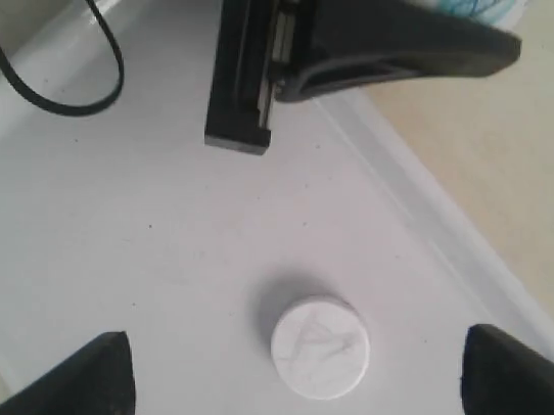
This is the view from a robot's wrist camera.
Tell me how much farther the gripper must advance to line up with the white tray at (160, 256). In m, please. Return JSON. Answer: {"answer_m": 0.101}
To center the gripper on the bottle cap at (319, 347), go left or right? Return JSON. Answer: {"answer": "right"}
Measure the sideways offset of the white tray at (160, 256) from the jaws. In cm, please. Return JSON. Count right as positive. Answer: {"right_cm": -5.7}
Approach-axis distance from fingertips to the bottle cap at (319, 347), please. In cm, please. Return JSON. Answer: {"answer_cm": 7.2}
